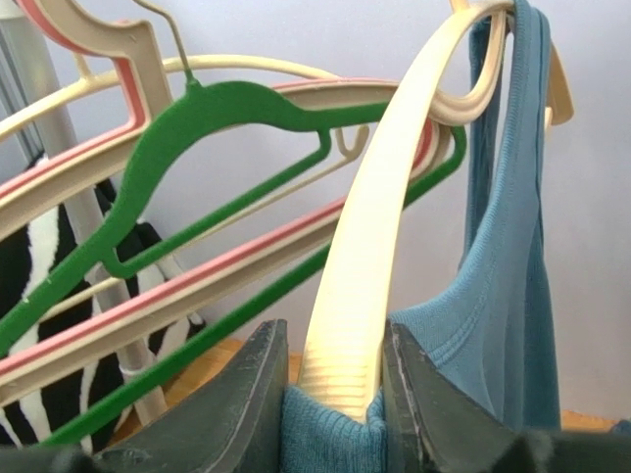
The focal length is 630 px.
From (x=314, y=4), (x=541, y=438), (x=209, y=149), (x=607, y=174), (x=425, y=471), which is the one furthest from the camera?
(x=209, y=149)

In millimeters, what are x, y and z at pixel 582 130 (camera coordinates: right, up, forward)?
(229, 90, 540)

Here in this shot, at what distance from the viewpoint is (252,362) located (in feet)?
0.382

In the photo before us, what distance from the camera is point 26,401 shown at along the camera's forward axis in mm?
640

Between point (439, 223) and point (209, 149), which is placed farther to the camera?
point (209, 149)

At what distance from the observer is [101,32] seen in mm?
302

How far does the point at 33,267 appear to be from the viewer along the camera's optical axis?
2.266ft

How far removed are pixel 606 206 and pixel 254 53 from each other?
371mm

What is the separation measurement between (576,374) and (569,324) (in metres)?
0.067

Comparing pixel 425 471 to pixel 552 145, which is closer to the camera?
pixel 425 471

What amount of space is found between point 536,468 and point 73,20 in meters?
0.305

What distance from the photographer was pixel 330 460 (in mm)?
108

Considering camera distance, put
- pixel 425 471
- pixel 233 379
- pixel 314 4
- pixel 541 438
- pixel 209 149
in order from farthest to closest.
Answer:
pixel 209 149
pixel 314 4
pixel 233 379
pixel 425 471
pixel 541 438

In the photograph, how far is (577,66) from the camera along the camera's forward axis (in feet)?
1.693

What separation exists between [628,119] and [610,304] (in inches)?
7.40

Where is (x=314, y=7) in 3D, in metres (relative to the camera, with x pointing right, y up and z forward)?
(-0.001, 0.213, 0.600)

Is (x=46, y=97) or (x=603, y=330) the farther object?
(x=603, y=330)

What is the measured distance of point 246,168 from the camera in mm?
741

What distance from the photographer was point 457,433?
0.083m

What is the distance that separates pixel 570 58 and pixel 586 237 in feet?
0.553

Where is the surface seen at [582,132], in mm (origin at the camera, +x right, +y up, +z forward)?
(230, 89, 541)

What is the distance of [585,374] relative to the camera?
0.663 meters

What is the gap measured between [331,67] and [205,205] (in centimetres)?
27.0
